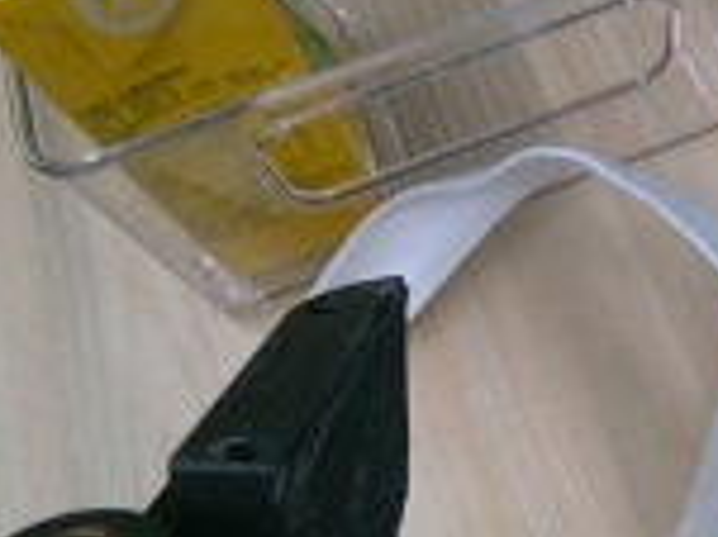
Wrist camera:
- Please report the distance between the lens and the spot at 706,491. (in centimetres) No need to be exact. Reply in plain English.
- The spot at 706,491 lies at roughly 19 cm from the camera.
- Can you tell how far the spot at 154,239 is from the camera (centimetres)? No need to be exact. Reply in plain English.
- The camera sees the spot at 154,239 at a depth of 22 cm.
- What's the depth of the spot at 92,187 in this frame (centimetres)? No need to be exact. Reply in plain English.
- Measured from the camera, the spot at 92,187 is 20 cm away.
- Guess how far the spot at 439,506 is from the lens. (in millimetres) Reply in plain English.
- Relative to the camera, the spot at 439,506 sits at a depth of 229 mm.
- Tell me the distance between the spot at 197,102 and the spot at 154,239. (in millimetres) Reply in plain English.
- The real-world distance between the spot at 197,102 and the spot at 154,239 is approximately 42 mm.
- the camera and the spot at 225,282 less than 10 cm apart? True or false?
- false
